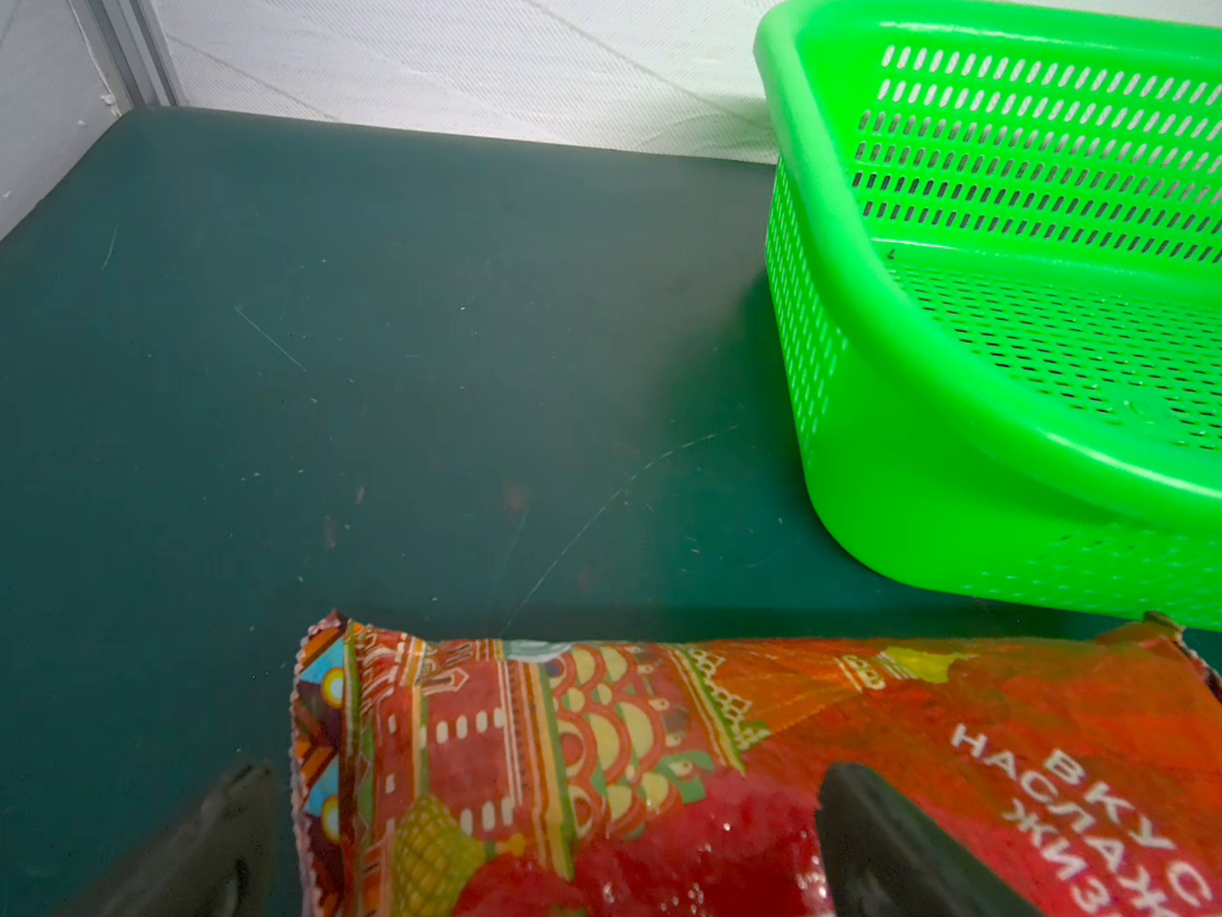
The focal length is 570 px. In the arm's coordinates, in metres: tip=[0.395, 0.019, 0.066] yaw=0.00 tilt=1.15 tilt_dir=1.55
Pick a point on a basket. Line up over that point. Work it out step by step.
Basket: pixel (1064, 254)
Spot straight below the gripper: (544, 822)
Error right in the image ≈ 0.273 m
Error up in the image ≈ 0.252 m
Image right, in the arm's axes = (cos(yaw), sin(yaw)) = (cos(0.00), sin(0.00)) = (1.000, 0.000)
Image up, in the arm's axes = (-sin(yaw), cos(yaw)) = (0.000, 1.000)
Move = error right × image right + error up × image up = 0.273 × (1.000, 0.000) + 0.252 × (0.000, 1.000) = (0.273, 0.252) m
Target = tip + move = (0.395, 0.019) + (0.273, 0.252) = (0.668, 0.271) m
Length of the move = √(0.273² + 0.252²) = 0.372 m
Lined up to begin with (within 0.02 m)? 0.372 ≥ 0.02, so no
